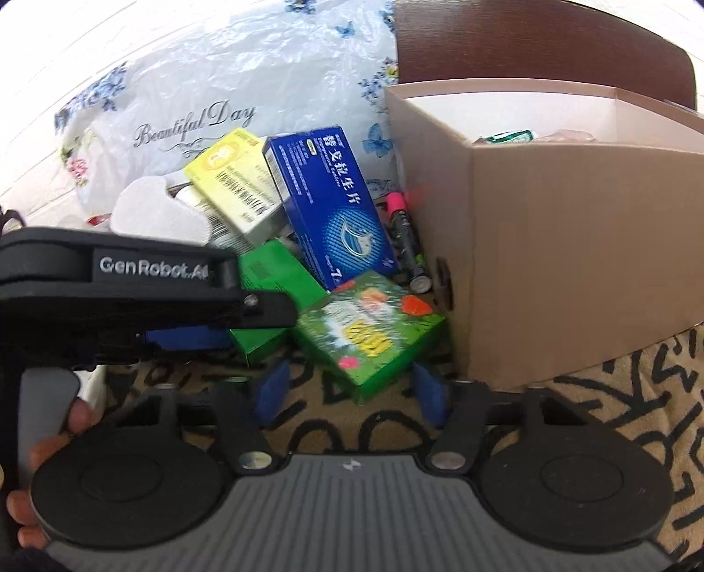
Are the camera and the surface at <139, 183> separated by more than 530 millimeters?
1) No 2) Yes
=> 1
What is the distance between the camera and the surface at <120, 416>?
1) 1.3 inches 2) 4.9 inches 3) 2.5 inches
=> 3
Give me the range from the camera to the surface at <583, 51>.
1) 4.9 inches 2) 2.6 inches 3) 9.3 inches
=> 3
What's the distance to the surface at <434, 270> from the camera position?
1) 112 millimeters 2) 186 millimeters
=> 2
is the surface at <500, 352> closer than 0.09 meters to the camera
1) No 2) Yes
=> 1
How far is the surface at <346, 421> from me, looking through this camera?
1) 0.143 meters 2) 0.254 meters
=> 1
